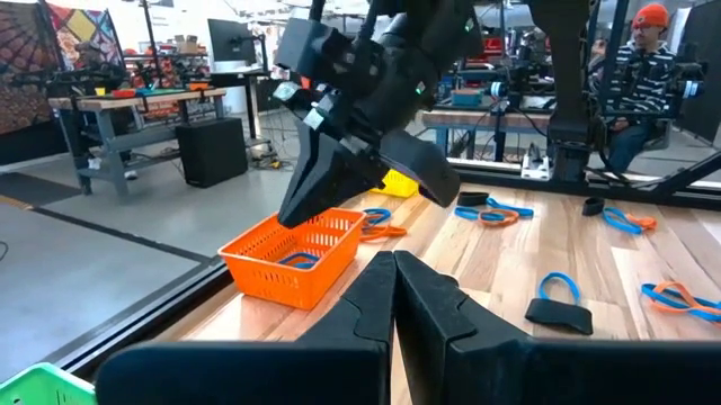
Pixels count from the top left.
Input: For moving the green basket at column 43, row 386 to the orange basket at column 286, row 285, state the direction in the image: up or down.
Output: up
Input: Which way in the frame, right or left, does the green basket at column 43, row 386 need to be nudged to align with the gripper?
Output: right
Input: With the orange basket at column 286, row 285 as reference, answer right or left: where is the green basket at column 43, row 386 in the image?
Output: left
